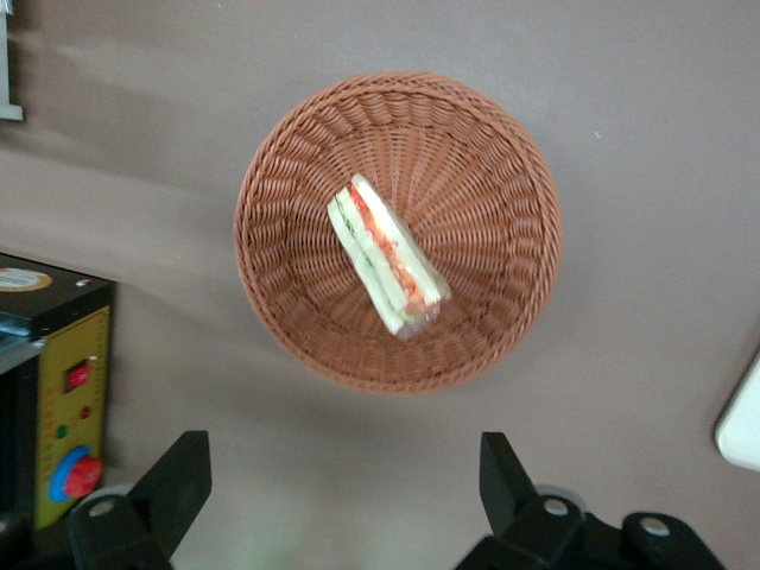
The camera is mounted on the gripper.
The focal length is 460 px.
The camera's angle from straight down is 17°.
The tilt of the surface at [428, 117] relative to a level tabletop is 60°.
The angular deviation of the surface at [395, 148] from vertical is 80°.
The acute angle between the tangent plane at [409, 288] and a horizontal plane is 42°.
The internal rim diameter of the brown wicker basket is 28 cm.
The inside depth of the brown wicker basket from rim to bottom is 4 cm.
